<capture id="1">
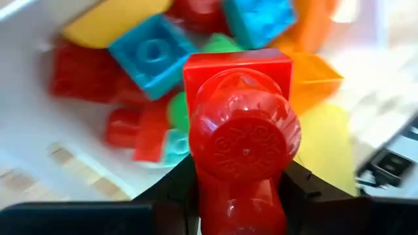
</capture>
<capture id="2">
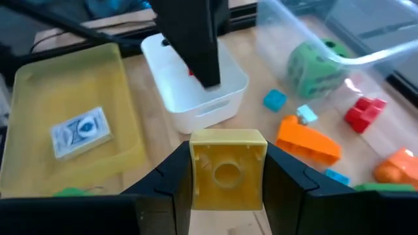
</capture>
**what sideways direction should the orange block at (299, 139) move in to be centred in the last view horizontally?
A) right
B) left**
B

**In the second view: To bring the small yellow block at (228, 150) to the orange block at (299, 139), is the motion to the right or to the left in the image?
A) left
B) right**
B

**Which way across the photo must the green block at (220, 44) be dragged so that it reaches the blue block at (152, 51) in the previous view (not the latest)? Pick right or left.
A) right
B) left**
B

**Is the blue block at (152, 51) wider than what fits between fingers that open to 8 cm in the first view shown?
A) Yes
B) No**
B

